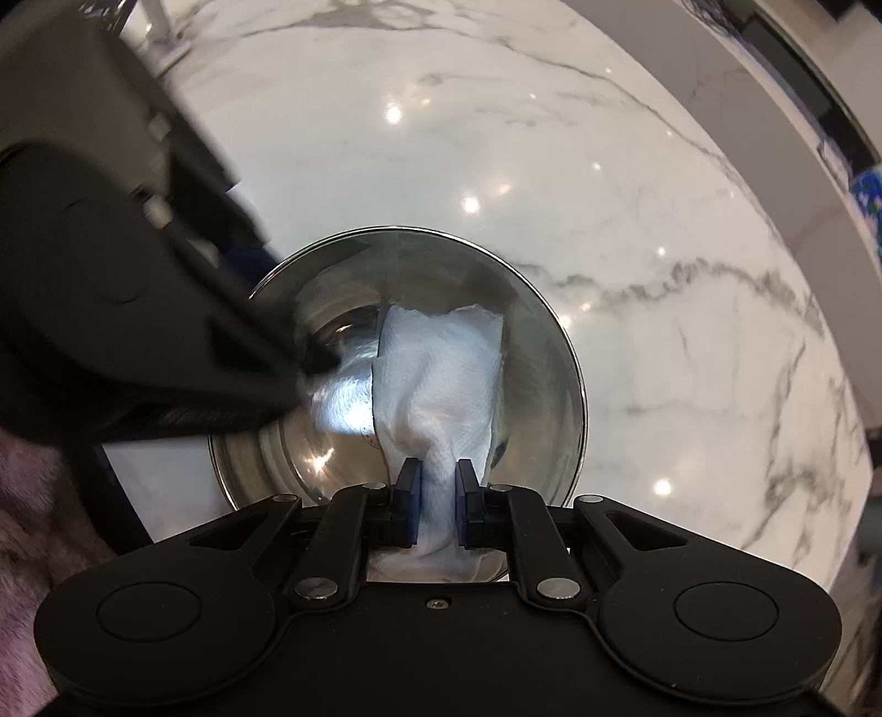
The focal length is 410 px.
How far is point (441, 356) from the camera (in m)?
0.145
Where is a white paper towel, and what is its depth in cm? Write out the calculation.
Position in the image: (436, 367)
Edges: (380, 443), (490, 444)
Span in the image = √((490 − 380)² + (444 − 443)²) = 110 px
Physical span ≈ 3.9 cm
Distance from the camera = focal length × physical span ÷ span in the image = 410 × 3.9 ÷ 110 = 14.5 cm
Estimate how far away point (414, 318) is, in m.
0.149
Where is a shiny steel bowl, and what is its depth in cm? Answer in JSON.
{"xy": [341, 284], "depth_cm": 13.9}
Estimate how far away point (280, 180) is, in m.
0.206
